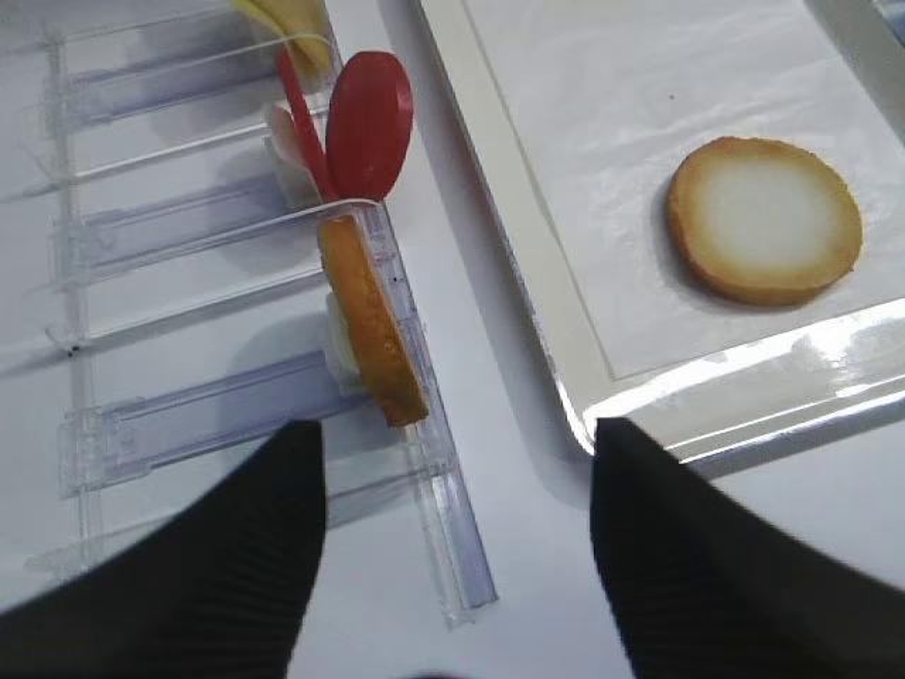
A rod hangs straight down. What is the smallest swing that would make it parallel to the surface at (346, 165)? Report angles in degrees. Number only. 39
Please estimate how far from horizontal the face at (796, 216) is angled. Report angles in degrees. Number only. 1
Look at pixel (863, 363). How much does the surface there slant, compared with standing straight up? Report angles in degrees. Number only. 90
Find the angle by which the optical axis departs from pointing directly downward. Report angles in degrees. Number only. 21
